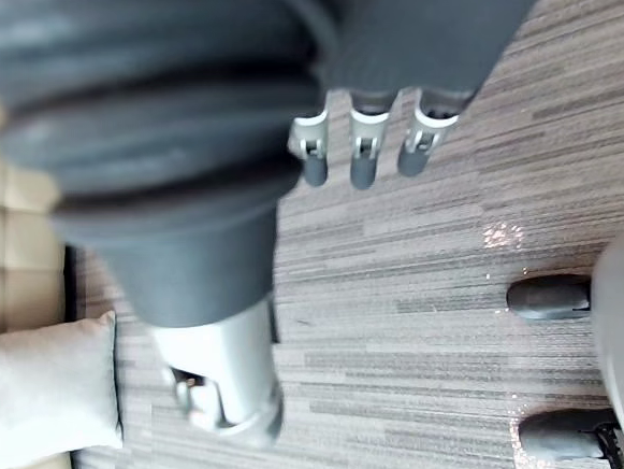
Q: Please estimate how far pixel <613, 196> lies from the white cushion at <45, 396>. Answer in a sentence.
A: The white cushion at <45, 396> lies at a distance from pixel <613, 196> of about 1326 mm.
Q: How far is the white cushion at <45, 396> from where the picture was taken? Answer in a sentence.
A: As far as I can tell, the white cushion at <45, 396> is 864 mm from the camera.
Q: Judging from the image, how far is pixel <604, 404> from pixel <169, 148>? Answer in a sentence.
A: As the crow flies, pixel <604, 404> to pixel <169, 148> is 662 mm.
Q: how much farther is pixel <613, 196> compared to pixel <241, 173>
Answer in a sentence.
A: The camera's distance to pixel <613, 196> is greater than its distance to pixel <241, 173> by 367 mm.
Q: In this picture, how far from the camera is pixel <169, 148>? Answer in a sentence.
A: Pixel <169, 148> sits 69 mm from the camera.
